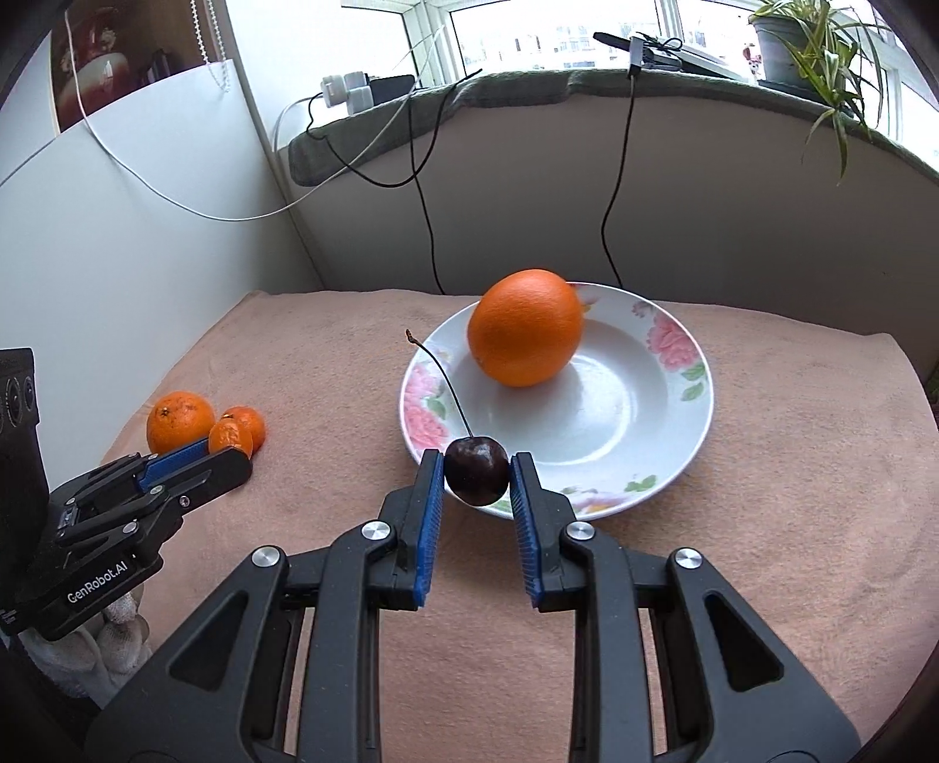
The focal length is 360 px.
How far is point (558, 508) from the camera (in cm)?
9.0
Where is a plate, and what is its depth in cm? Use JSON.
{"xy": [622, 411], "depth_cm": 19.9}
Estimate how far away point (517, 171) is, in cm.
35.4
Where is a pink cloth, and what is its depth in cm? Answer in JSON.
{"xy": [763, 499], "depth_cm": 13.8}
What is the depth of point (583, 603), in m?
0.062
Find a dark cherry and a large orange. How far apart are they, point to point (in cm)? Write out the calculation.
Dark cherry: pixel (477, 479), depth ≈ 11.3 cm
Large orange: pixel (526, 327), depth ≈ 19.2 cm
Difference in the image plane ≈ 6.4 cm
Depth difference = 19.2 − 11.3 = 7.9 cm
Total distance = √(difference in the image plane² + depth difference²) = √(6.4² + 7.9²) = 10.2 cm
